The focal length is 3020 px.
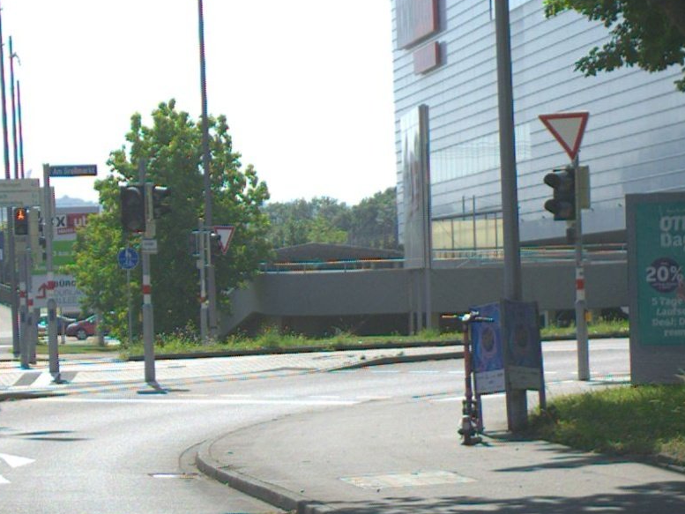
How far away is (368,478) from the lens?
2463 cm

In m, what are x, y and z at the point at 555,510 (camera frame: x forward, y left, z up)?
(20.46, -1.44, -1.70)

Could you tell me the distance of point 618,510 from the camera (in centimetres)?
2040

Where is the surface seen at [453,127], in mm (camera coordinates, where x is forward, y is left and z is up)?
(79410, -2909, 3368)

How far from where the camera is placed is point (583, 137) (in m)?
43.3

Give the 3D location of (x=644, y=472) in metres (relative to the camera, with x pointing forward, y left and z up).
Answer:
(23.66, -2.36, -1.67)

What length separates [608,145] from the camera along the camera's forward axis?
43.2 metres

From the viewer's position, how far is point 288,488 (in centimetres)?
2402

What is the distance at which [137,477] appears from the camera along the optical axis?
26835 millimetres

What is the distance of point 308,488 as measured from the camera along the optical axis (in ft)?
78.1

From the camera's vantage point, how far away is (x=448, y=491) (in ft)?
74.4

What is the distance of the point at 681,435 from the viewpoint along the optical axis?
26267 millimetres
